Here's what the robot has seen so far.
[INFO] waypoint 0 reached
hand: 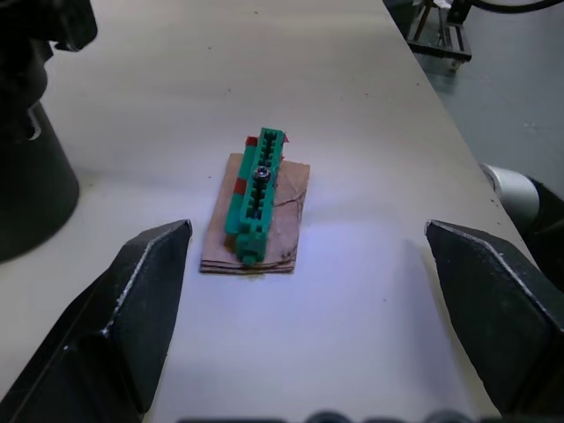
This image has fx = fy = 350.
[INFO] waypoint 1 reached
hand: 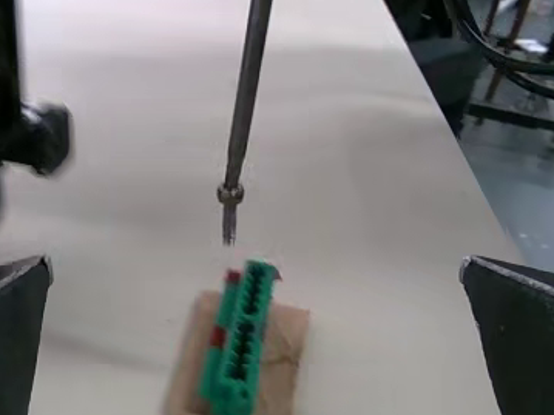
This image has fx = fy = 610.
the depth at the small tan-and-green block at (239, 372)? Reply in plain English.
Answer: From the viewpoint of this photo, the small tan-and-green block at (239, 372) is 13.0cm away.
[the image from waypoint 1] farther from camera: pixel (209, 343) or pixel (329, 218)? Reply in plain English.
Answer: Out of pixel (209, 343) and pixel (329, 218), the one further from the camera is pixel (329, 218).
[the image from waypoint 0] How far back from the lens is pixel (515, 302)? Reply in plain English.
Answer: Seen from the camera, pixel (515, 302) lies at a depth of 6.4cm.
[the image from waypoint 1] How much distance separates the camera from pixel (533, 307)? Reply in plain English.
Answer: The camera depth at pixel (533, 307) is 8.4cm.
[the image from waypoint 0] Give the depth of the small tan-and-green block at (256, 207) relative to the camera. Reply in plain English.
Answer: The camera sees the small tan-and-green block at (256, 207) at a depth of 10.1cm.
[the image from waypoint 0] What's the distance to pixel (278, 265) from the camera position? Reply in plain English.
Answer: The estimated depth of pixel (278, 265) from the camera is 10.0cm.
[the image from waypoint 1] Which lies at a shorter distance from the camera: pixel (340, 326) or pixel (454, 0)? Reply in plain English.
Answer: Looking at pixel (340, 326) and pixel (454, 0), what sits nearer the lens is pixel (340, 326).
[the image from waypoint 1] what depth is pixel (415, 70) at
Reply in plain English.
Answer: The estimated depth of pixel (415, 70) from the camera is 35.4cm.
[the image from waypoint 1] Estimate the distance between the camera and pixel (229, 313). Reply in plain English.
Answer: Seen from the camera, pixel (229, 313) lies at a depth of 14.5cm.
